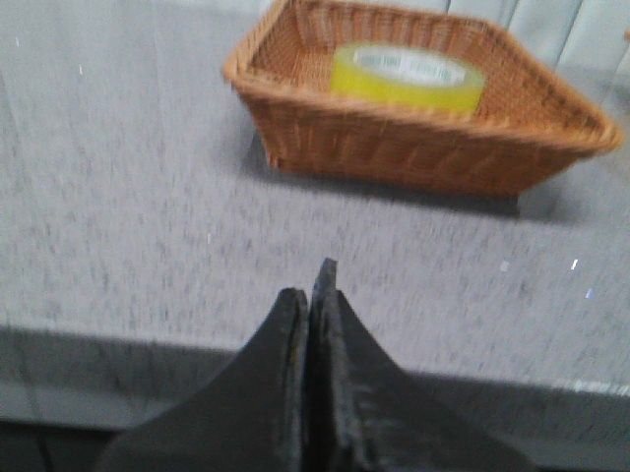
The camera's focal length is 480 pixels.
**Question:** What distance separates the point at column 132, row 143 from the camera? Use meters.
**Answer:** 0.324

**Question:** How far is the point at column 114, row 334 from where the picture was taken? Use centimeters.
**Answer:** 19.1

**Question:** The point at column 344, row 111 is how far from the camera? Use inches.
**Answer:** 10.4

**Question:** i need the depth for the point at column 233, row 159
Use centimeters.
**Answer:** 32.5

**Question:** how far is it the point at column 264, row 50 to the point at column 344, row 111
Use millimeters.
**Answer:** 133

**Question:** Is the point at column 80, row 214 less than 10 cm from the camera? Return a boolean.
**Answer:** False

